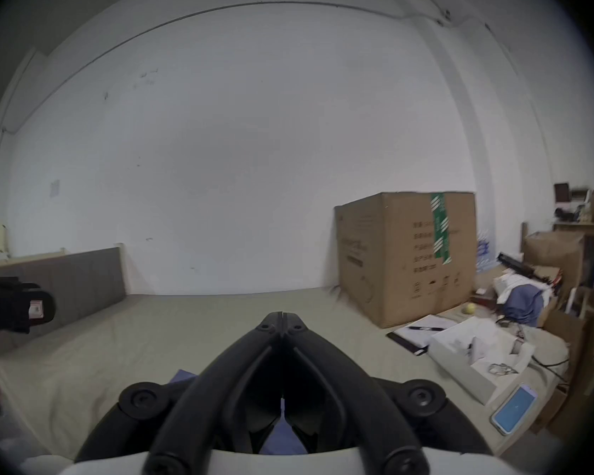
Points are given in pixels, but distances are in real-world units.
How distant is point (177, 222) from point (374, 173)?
1.34 metres

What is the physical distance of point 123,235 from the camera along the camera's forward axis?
1.10m

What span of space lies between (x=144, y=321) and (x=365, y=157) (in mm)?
1596

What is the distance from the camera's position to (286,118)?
3.867 feet

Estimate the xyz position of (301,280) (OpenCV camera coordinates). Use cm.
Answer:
(2.7, 27.0, 125.0)

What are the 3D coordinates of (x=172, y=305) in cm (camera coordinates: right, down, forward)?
(-69.9, 39.6, 96.4)

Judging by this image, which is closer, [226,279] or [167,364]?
[167,364]

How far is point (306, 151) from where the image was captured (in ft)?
3.95

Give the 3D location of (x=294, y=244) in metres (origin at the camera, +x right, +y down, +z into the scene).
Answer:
(-0.016, 0.040, 1.233)

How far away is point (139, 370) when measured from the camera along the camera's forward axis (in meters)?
0.39

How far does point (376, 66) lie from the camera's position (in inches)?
47.71

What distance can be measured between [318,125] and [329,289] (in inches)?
41.71

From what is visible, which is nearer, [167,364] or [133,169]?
[167,364]

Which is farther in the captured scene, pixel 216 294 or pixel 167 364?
pixel 216 294

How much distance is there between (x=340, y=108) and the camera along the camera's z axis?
120.7 centimetres

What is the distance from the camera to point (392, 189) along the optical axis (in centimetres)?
128.0

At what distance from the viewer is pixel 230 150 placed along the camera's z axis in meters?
1.16

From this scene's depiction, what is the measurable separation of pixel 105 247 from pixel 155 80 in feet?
4.72

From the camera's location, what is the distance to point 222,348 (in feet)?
1.91

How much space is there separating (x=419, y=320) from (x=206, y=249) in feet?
3.90

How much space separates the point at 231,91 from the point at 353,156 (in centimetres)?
97.3
